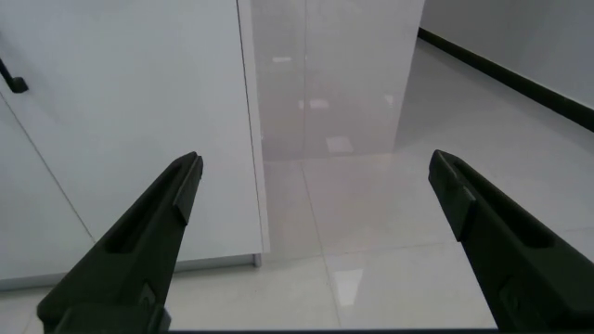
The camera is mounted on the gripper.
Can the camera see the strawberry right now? no
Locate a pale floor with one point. <371, 213>
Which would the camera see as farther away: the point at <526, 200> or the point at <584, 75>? the point at <584, 75>
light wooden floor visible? no
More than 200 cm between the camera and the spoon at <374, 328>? This image doesn't seem to have a spoon in it.
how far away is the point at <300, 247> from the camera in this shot 90.0 cm
